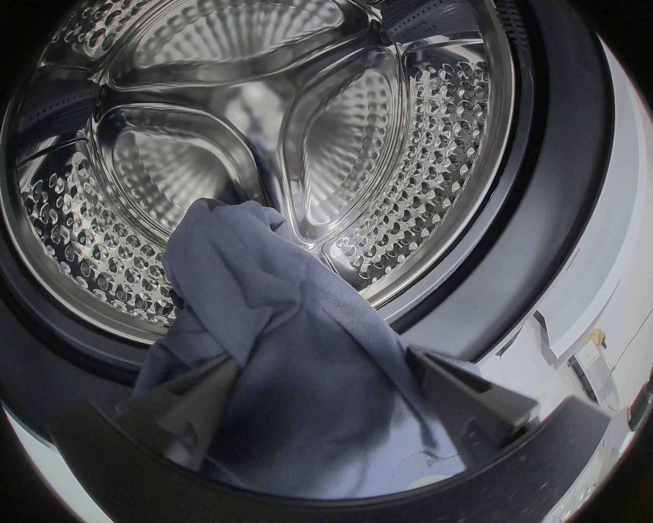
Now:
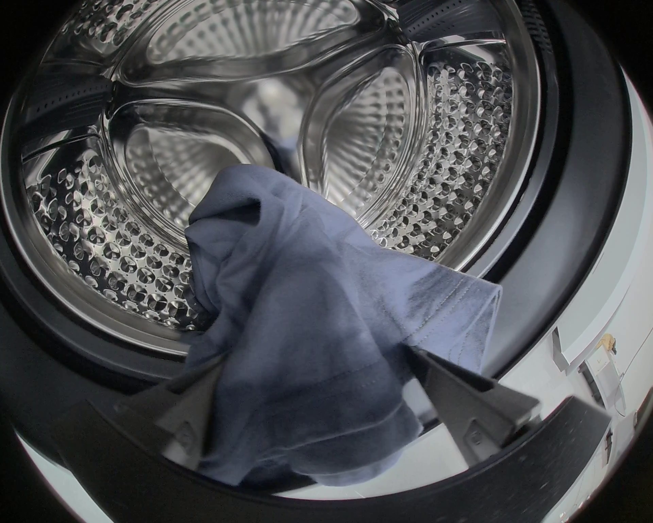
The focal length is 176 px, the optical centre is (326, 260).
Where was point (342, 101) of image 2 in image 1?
[324, 102]
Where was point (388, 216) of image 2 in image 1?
[370, 215]
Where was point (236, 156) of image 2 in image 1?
[219, 158]
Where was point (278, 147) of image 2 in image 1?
[260, 149]
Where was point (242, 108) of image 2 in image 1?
[225, 112]
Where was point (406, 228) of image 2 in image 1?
[386, 226]
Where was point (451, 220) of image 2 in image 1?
[430, 218]
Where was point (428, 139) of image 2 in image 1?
[409, 139]
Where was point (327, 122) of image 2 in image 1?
[307, 123]
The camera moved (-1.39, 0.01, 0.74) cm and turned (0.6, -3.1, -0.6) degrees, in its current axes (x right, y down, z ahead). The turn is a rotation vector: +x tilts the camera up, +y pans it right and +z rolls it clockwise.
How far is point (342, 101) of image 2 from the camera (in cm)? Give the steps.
In image 1: (324, 102)
Lens distortion: too large to triangulate
Depth by eye ≈ 18.6 cm
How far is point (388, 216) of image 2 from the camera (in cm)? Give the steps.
In image 1: (370, 215)
Lens distortion: small
With the camera's turn undone = (370, 215) rotated by (-0.6, 3.1, 0.6) degrees = (381, 217)
Parallax in x = 381 - 388 = -7 px, too small to triangulate
Depth by eye ≈ 31.5 cm
